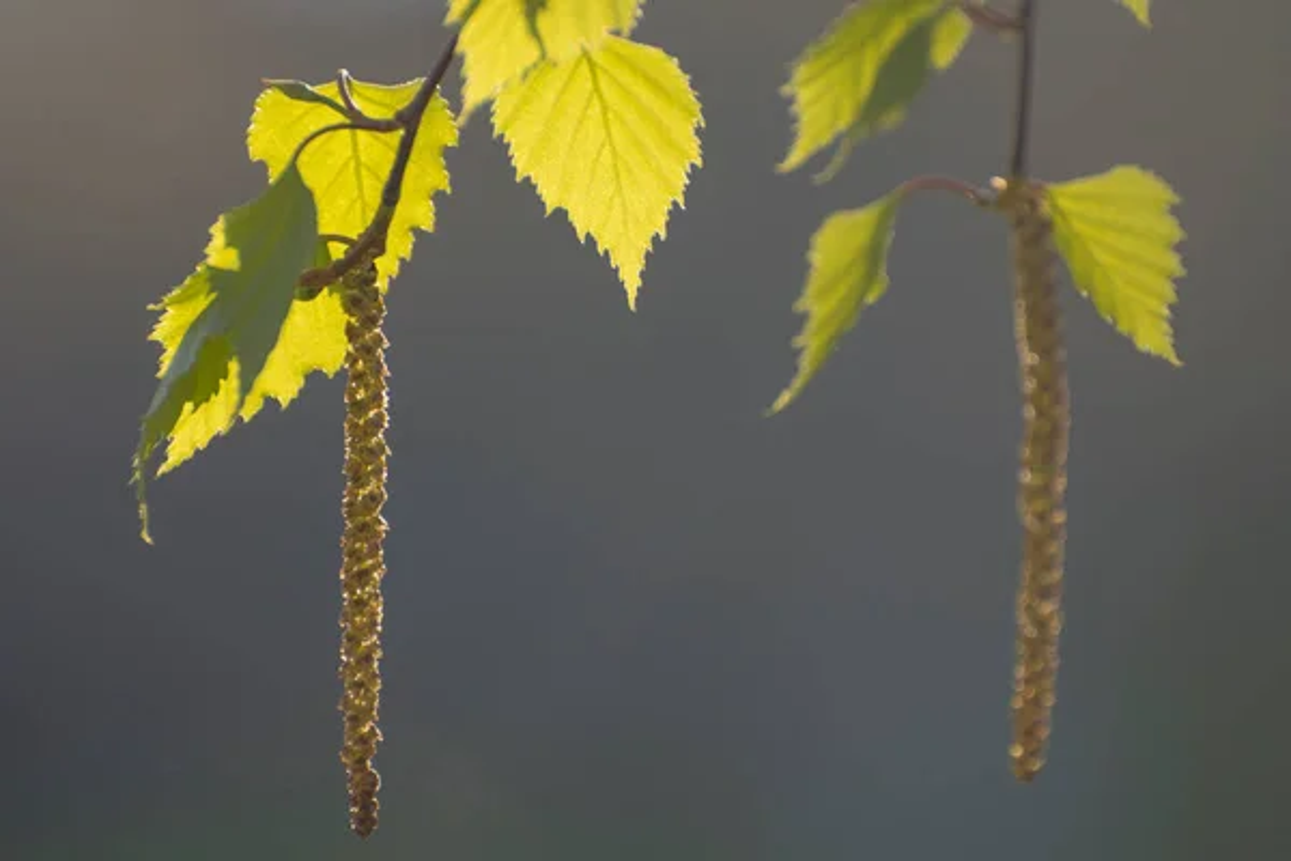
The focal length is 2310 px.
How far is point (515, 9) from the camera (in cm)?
26.5
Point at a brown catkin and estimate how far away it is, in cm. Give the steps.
Pixel: (1036, 476)
Opposite edges: (1036, 188), (1036, 773)
Apparent size = 773 − 188 = 585 px
Actual size ≈ 5.7 cm
Depth = focal length × actual size / apparent size = 2310 × 5.7 / 585 = 22.5 cm
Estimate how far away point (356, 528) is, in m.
0.28
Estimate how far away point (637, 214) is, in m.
0.32
